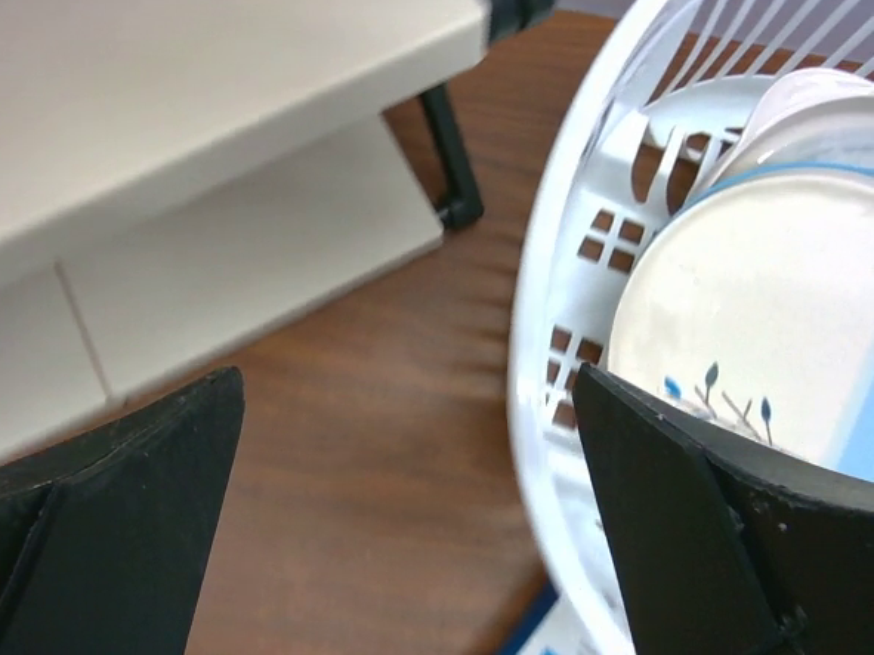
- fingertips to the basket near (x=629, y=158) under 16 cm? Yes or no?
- No
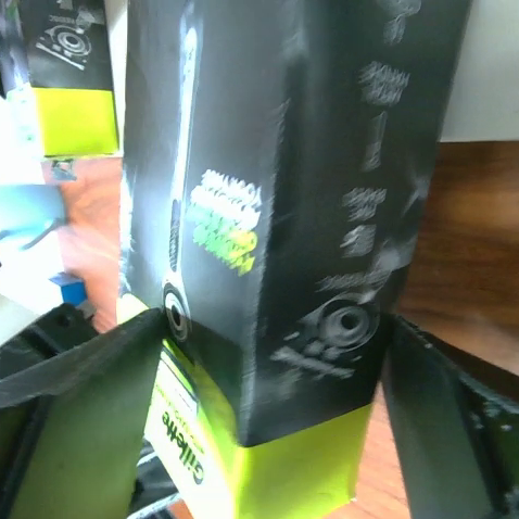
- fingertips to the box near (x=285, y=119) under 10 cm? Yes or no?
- Yes
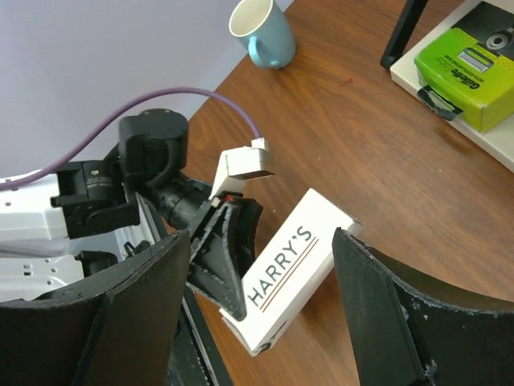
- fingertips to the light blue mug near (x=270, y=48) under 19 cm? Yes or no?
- No
